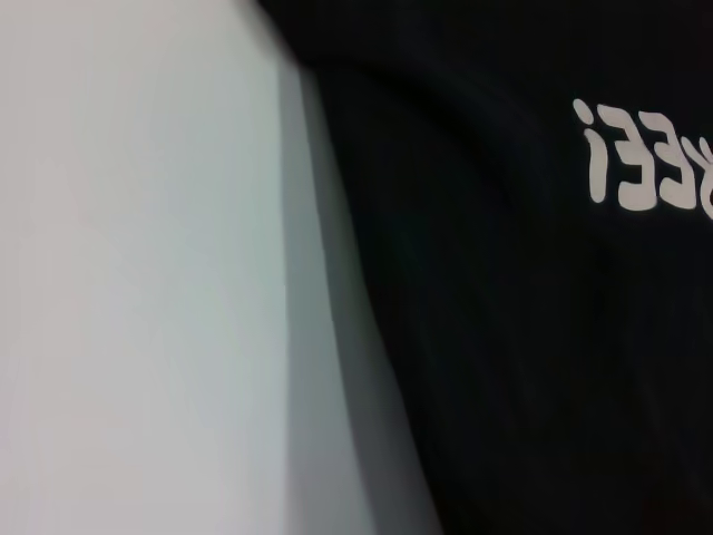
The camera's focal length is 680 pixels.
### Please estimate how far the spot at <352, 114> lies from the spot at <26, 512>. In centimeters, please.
14.9 centimeters

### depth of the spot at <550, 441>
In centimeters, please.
23.5 centimeters

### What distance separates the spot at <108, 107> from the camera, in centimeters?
18.1 centimeters

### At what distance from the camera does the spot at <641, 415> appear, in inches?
10.7 inches

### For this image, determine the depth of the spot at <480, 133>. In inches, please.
9.8 inches

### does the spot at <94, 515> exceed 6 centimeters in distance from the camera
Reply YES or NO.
YES

